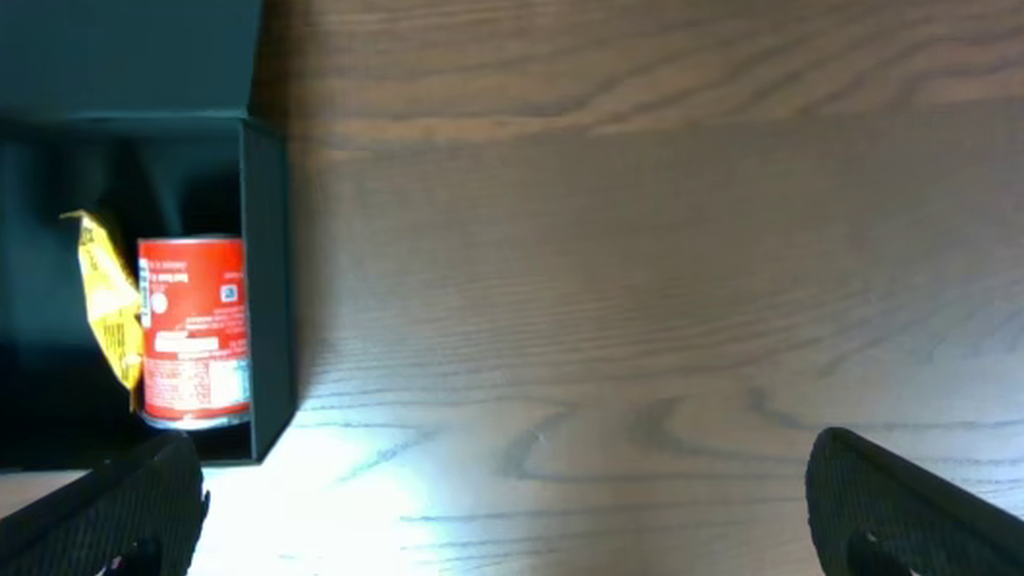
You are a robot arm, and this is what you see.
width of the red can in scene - 51 millimetres
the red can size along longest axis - 100 millimetres
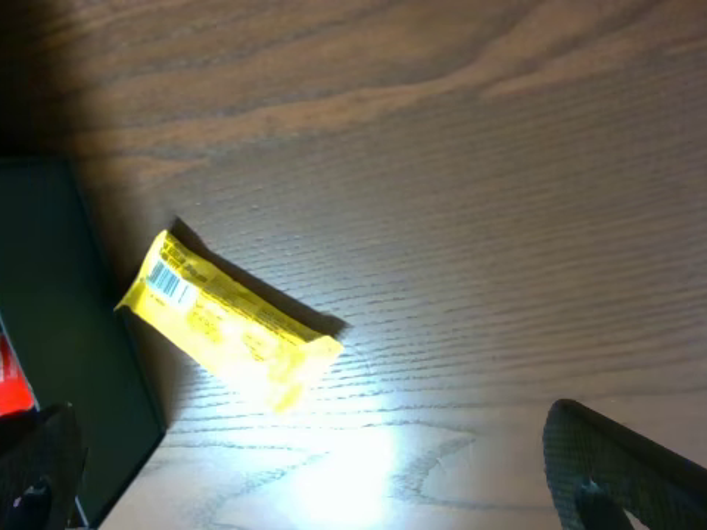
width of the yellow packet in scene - 51 millimetres
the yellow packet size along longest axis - 114 millimetres
